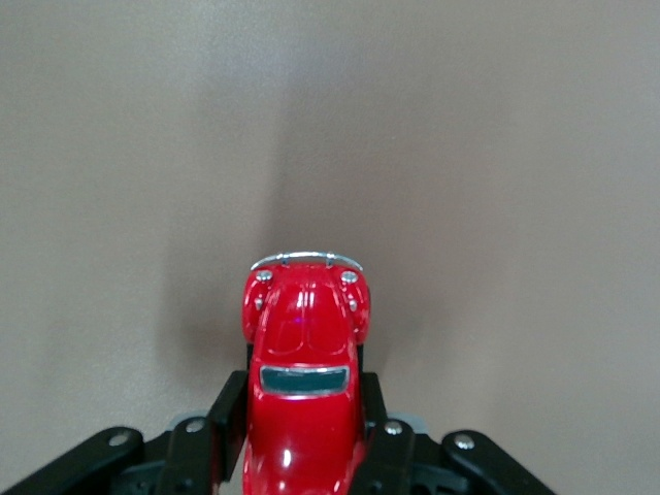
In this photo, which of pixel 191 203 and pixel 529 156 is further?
pixel 529 156

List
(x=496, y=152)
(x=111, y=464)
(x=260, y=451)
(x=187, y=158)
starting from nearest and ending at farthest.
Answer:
(x=111, y=464), (x=260, y=451), (x=187, y=158), (x=496, y=152)

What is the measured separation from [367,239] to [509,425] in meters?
0.106

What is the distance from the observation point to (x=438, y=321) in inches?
6.73

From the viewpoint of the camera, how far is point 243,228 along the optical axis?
0.157 metres

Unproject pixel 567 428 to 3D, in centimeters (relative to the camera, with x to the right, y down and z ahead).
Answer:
(10.9, 8.3, 18.2)

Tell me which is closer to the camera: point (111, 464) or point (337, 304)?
point (111, 464)

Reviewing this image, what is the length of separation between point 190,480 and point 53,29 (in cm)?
16.0

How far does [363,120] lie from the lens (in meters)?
0.164

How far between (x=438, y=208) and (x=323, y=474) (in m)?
0.110

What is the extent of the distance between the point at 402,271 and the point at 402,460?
0.082 metres

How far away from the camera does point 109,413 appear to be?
150mm

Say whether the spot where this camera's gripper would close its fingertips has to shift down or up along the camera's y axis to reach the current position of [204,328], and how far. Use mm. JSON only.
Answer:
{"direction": "up", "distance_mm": 29}

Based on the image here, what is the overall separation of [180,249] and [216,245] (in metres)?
0.013

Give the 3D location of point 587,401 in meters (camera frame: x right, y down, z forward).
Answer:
(0.118, 0.071, 0.184)

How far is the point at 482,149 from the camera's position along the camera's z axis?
173mm

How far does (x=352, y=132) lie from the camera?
6.42 inches

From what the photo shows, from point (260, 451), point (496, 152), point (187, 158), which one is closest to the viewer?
point (260, 451)

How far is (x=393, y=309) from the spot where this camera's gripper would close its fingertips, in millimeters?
50

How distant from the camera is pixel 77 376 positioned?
0.487 ft

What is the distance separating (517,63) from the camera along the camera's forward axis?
17.4cm

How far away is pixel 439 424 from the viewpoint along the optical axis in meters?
0.172

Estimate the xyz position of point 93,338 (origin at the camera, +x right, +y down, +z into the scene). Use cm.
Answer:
(-9.0, 3.4, 14.9)

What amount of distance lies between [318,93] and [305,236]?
5.8 centimetres

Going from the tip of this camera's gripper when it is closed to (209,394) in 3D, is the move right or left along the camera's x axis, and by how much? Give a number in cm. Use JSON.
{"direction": "left", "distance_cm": 3.7}

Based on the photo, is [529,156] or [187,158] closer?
[187,158]

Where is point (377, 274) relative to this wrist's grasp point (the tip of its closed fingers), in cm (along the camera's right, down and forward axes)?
(3.0, -4.9, 0.2)
